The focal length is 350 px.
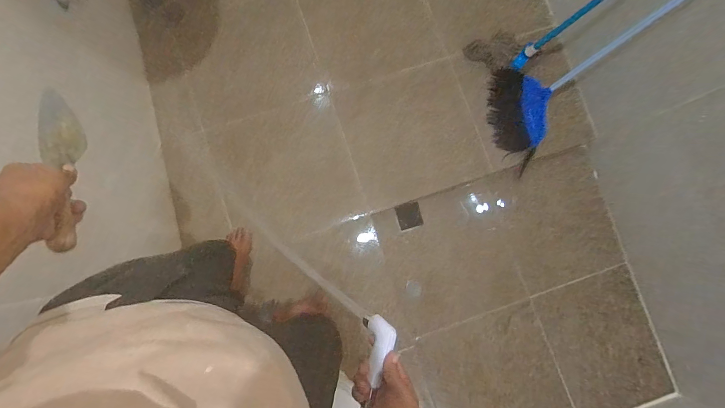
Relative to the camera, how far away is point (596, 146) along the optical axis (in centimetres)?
132.5

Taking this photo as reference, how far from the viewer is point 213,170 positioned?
1.319 meters

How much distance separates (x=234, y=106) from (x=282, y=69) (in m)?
0.230

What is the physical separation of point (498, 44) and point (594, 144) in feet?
1.722

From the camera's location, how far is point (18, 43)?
0.809 meters

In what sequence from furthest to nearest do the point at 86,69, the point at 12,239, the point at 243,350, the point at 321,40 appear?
the point at 321,40
the point at 86,69
the point at 12,239
the point at 243,350

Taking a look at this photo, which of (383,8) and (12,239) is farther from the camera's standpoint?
(383,8)

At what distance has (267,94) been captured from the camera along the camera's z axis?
4.385 ft

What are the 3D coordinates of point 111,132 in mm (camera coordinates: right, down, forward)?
(-739, -211, 1043)

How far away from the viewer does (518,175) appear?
4.474 ft

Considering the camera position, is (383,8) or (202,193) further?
(383,8)

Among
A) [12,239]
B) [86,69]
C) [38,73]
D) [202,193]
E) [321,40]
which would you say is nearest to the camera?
[12,239]

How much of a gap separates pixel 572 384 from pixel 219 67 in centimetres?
178.1

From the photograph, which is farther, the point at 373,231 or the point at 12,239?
the point at 373,231

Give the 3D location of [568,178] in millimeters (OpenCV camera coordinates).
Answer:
(818, -101, 1410)

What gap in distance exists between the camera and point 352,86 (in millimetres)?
1440

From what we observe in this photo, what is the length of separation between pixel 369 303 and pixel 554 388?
2.453 ft

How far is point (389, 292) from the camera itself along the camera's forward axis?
51.05 inches

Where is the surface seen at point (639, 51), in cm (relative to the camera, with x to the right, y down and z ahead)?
(95.3, -52.4, 121.8)

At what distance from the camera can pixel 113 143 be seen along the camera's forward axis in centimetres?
105.2

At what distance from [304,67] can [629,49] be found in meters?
1.164

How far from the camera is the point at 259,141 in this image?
51.73 inches

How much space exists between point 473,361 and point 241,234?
37.60 inches
